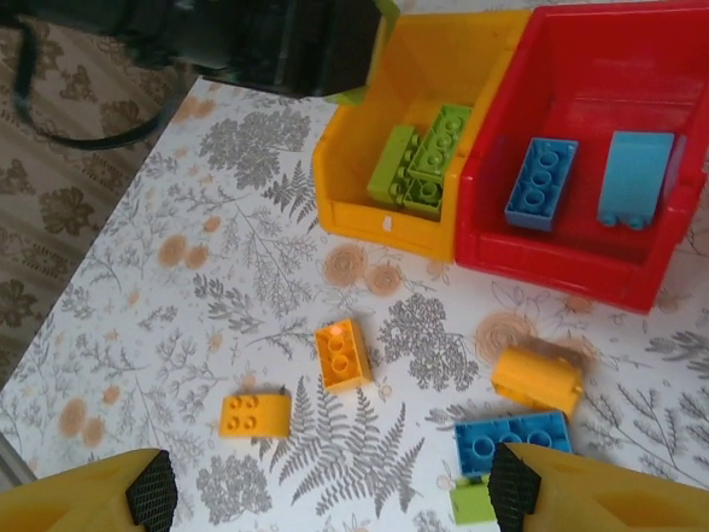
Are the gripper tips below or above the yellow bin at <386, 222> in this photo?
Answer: Below.
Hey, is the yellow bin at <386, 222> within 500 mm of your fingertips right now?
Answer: Yes.
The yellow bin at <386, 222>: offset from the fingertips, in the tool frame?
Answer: Right by 46 mm; down by 33 mm; forward by 273 mm.
